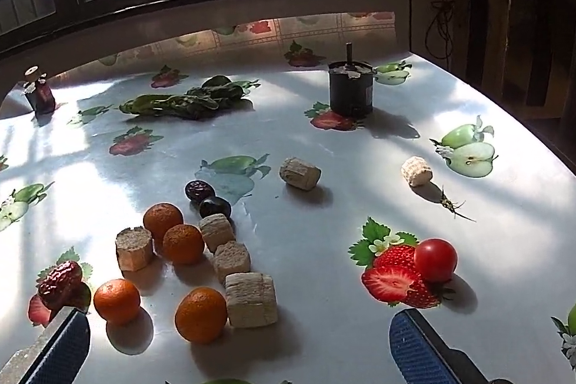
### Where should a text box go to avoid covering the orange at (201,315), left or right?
right

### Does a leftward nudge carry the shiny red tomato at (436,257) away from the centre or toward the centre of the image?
toward the centre

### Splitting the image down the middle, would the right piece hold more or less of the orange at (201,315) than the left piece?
less

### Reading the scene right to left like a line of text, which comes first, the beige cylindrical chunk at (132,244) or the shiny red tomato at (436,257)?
the shiny red tomato

